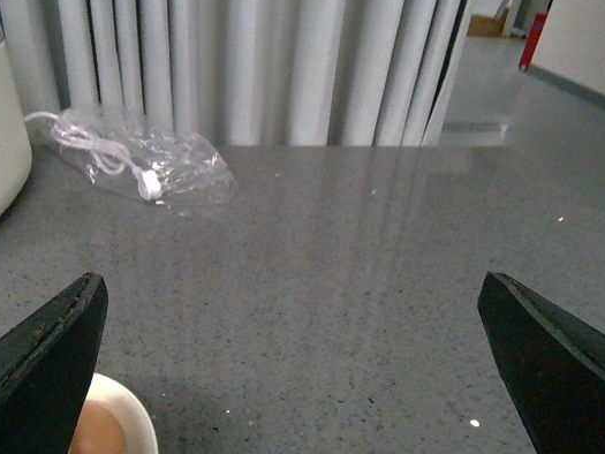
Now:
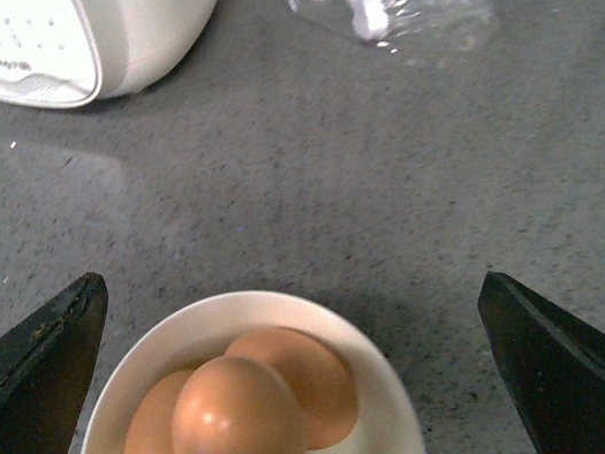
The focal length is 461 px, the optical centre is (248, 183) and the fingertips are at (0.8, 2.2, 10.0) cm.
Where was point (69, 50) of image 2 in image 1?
out of view
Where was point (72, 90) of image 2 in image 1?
out of view
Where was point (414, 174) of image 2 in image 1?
[179, 288]
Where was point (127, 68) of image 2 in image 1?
out of view
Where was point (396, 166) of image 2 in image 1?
[167, 284]
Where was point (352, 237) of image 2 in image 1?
[131, 338]
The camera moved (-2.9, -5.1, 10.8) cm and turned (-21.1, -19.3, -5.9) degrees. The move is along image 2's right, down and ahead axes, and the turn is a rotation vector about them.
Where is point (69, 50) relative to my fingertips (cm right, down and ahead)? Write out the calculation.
Same point in image 1: out of view, so can't triangulate
Estimated depth ≈ 28.1 cm
Right of the camera = (x − centre x) × depth / focal length = (69 − 248) × 28.1 / 461 = -10.9 cm
Down from the camera = (y − centre y) × depth / focal length = (50 − 183) × 28.1 / 461 = -8.1 cm
From the fingertips = (right, down, depth) − fingertips = (-10.9, -8.1, 28.1) − (0.8, 2.2, 10.0) = (-11.7, -10.3, 18.1) cm
Between the fingers? no
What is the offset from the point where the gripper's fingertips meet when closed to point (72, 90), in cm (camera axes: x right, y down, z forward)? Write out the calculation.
Same point in image 1: out of view, so can't triangulate
Estimated depth ≈ 30.8 cm
Right of the camera ≈ -11.9 cm
Down from the camera ≈ -6.3 cm
From the fingertips = (right, down, depth) − fingertips = (-11.9, -6.3, 30.8) − (0.8, 2.2, 10.0) = (-12.7, -8.5, 20.8) cm
Between the fingers? no
